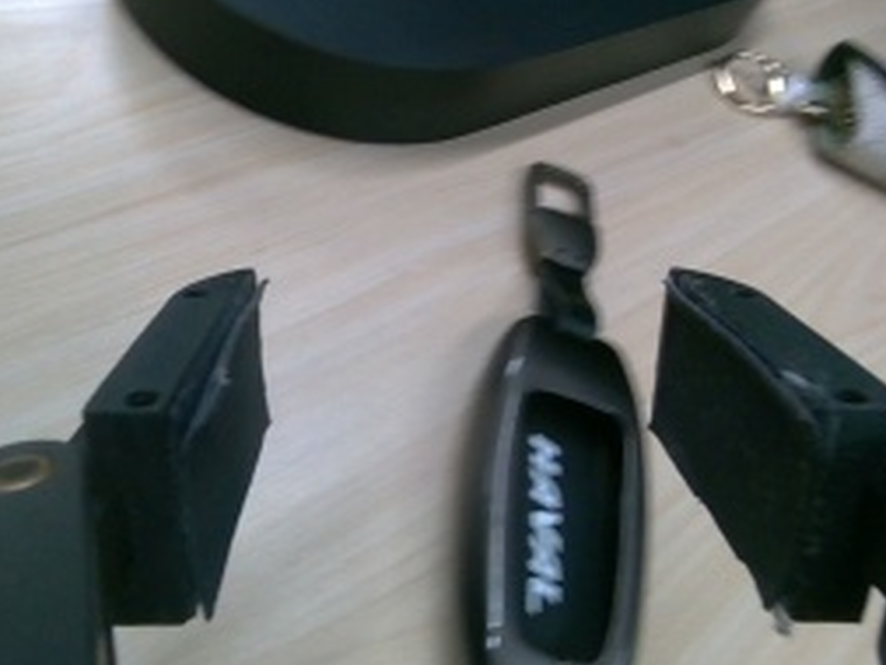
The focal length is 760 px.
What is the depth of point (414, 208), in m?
0.212
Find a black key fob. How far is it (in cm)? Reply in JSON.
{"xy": [555, 512], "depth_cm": 15.8}
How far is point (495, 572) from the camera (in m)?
0.148
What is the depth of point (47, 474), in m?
0.068
